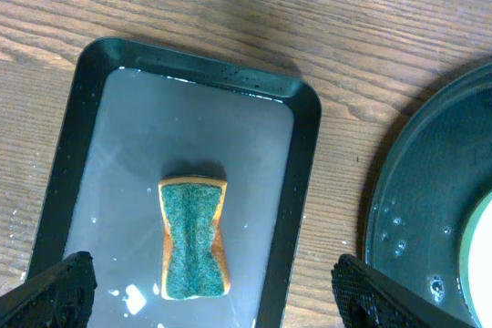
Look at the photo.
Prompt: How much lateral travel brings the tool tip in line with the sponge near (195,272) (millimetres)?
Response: left by 14 millimetres

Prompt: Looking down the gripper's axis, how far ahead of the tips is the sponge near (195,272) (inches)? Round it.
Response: around 4 inches

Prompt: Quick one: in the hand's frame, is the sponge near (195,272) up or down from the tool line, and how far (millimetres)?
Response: down by 101 millimetres

